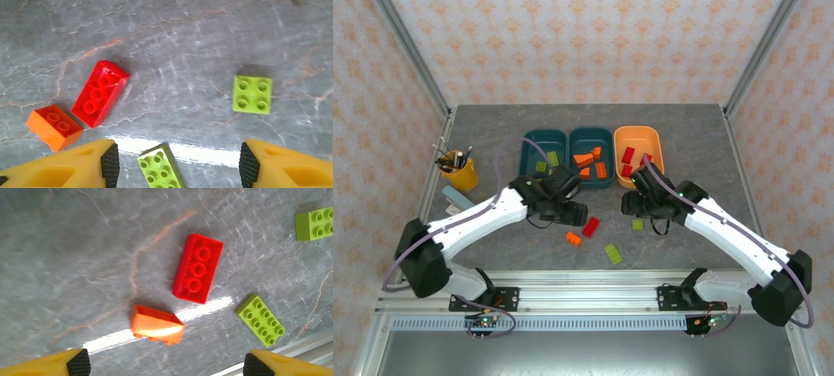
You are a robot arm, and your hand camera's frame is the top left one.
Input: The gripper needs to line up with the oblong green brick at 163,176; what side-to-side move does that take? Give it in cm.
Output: 1.5 cm left
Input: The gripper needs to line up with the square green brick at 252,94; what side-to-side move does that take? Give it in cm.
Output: 6.5 cm right
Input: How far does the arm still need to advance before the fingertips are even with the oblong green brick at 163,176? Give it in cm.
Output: 10.0 cm
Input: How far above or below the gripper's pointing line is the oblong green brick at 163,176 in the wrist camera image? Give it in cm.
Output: 14.2 cm down
